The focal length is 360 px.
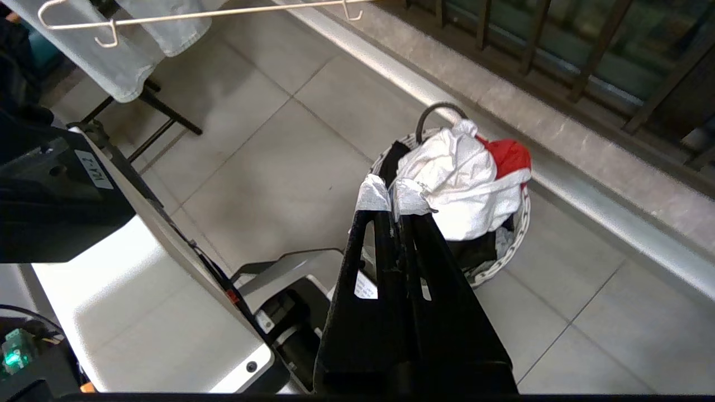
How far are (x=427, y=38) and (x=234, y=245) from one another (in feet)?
3.001

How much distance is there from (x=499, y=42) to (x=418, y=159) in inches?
17.07

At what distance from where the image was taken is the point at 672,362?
858 mm

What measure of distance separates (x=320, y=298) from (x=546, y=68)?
0.754 m

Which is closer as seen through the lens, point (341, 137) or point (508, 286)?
point (508, 286)

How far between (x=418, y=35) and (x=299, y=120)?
0.554 meters

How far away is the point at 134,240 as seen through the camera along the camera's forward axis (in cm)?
20.9

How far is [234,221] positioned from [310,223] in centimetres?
29.4

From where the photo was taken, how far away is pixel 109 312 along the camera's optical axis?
0.681 ft

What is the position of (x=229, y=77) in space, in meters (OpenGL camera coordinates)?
(-0.563, 0.530, -1.549)

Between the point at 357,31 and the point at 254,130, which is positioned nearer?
the point at 357,31

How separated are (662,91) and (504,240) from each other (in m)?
0.386

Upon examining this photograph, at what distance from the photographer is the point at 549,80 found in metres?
0.830

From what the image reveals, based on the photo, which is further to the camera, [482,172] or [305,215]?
[305,215]

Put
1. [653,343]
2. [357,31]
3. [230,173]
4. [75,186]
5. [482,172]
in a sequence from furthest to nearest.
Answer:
[230,173]
[357,31]
[653,343]
[482,172]
[75,186]

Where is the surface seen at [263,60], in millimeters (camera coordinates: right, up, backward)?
(-410, 600, -1533)

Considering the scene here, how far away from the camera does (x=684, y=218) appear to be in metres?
0.715

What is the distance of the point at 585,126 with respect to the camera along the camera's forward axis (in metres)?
0.820

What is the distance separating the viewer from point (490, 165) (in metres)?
0.677

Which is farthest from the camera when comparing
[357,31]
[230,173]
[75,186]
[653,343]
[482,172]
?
[230,173]

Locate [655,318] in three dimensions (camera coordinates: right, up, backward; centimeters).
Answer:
(73.7, -29.3, -89.5)

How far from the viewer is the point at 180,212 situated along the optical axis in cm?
137.9

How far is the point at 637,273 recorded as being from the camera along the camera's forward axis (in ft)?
3.076
